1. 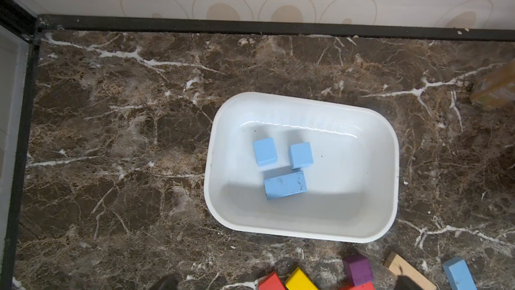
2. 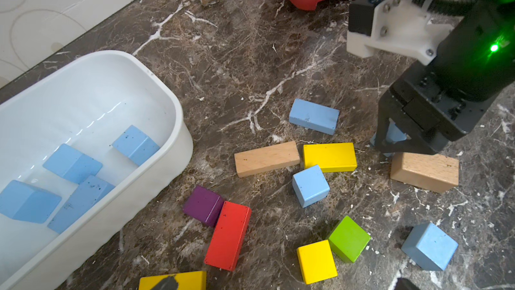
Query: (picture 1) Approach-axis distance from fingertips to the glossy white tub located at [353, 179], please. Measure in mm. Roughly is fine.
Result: about 232 mm
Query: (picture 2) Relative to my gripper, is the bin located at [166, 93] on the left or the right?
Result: left
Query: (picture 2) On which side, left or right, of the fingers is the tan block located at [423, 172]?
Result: right
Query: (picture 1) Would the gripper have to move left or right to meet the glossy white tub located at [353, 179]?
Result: right
